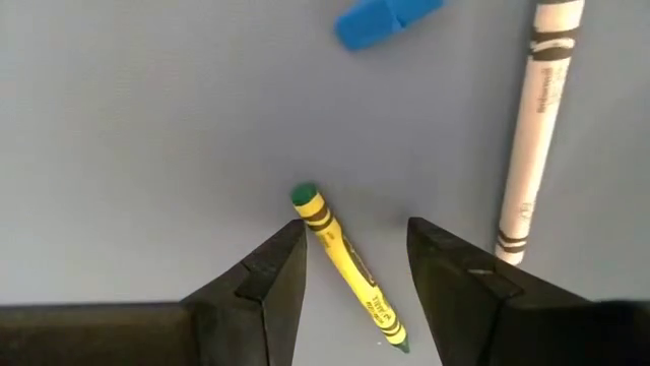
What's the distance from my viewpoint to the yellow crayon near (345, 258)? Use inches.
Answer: I'd estimate 4 in.
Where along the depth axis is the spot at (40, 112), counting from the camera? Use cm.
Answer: Close to 10 cm.
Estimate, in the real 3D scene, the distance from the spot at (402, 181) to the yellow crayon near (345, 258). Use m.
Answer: About 0.03 m apart.
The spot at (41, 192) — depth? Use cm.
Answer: Approximately 11 cm.
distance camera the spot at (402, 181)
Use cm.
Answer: Looks like 10 cm.
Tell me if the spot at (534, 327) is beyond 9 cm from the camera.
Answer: No
